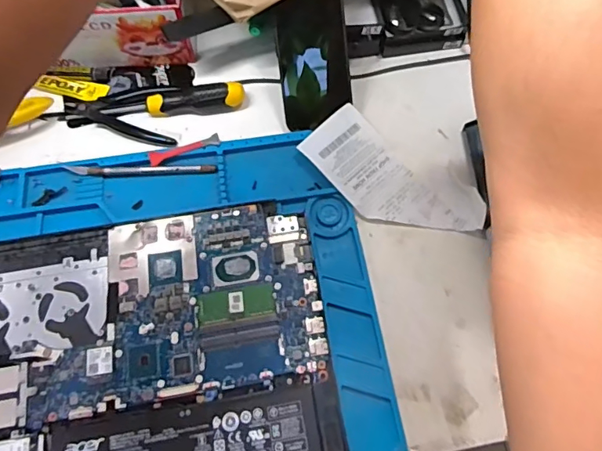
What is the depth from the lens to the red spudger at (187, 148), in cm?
51.8
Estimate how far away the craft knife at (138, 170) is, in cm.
51.1
